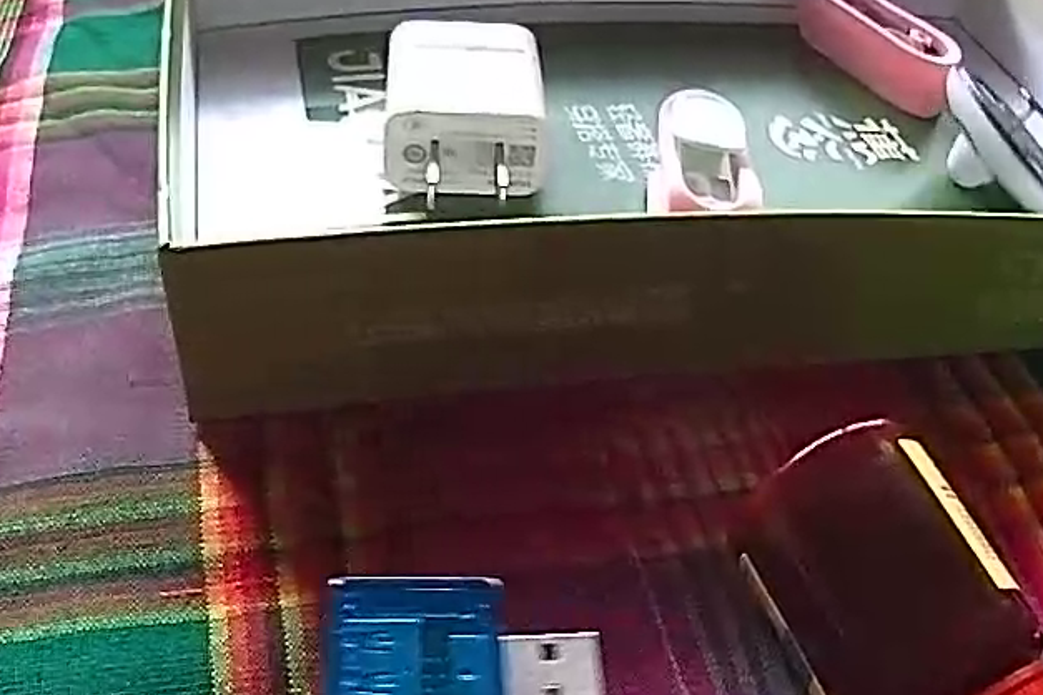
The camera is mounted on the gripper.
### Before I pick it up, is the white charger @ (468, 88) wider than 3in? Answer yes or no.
No.

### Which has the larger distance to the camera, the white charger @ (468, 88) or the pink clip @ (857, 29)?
pink clip

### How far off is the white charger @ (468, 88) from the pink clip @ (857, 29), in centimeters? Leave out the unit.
12.3

